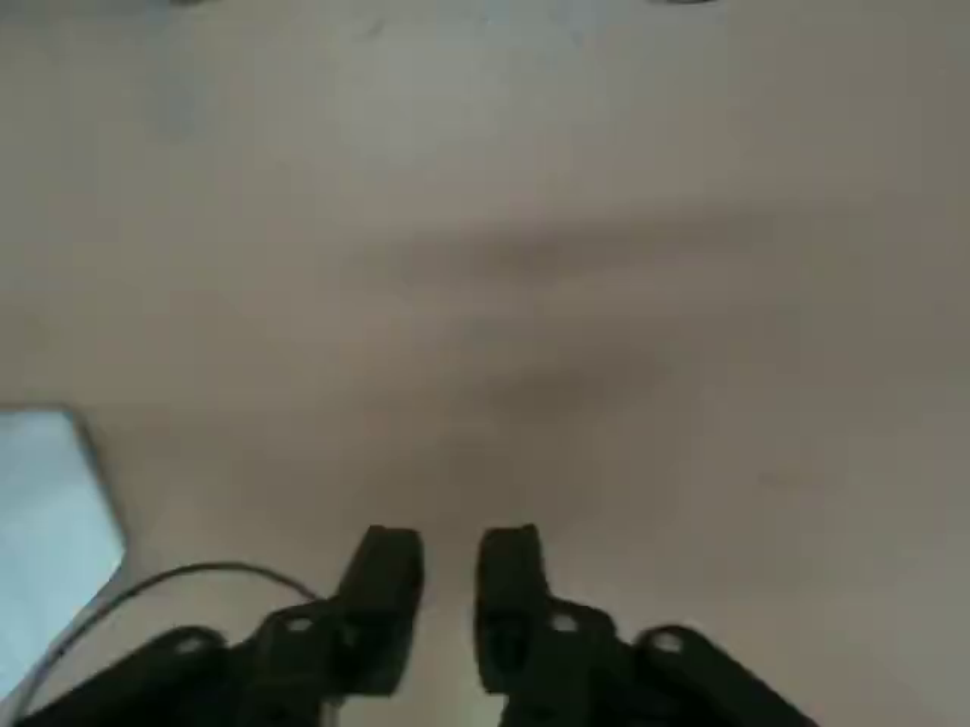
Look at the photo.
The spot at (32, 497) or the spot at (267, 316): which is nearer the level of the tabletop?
The spot at (267, 316).
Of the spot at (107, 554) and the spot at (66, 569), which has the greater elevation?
The spot at (66, 569).
